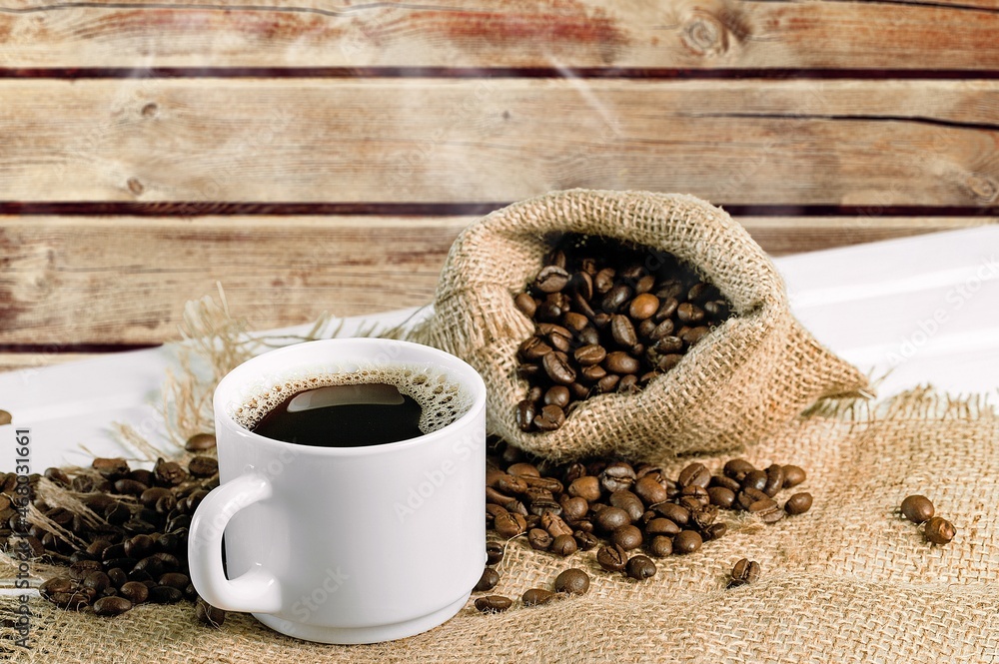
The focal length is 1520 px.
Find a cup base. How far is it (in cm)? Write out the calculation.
Location: (364, 632)
Endpoints: (254, 616), (460, 610)
Apparent size = sqrt((460 - 254)^2 + (616 - 610)^2) = 206 px
Actual size: about 5.6 cm
Distance = focal length * actual size / apparent size = 1520 * 5.6 / 206 = 41.3 cm
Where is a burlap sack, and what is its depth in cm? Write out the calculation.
Location: (674, 401)
Endpoints: (443, 282), (866, 385)
Apparent size = sqrt((866 - 443)^2 + (385 - 282)^2) = 435 px
Actual size: about 14.5 cm
Distance = focal length * actual size / apparent size = 1520 * 14.5 / 435 = 50.7 cm
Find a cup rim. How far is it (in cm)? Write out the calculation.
Location: (360, 450)
Endpoints: (212, 402), (484, 388)
Apparent size = sqrt((484 - 212)^2 + (402 - 388)^2) = 272 px
Actual size: about 7.6 cm
Distance = focal length * actual size / apparent size = 1520 * 7.6 / 272 = 42.5 cm
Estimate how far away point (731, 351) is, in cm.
48.0
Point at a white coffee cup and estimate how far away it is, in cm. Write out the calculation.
Location: (344, 509)
Endpoints: (191, 572), (485, 449)
Apparent size = sqrt((485 - 191)^2 + (572 - 449)^2) = 319 px
Actual size: about 8.4 cm
Distance = focal length * actual size / apparent size = 1520 * 8.4 / 319 = 40.0 cm
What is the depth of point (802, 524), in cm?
47.8
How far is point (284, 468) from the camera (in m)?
0.39
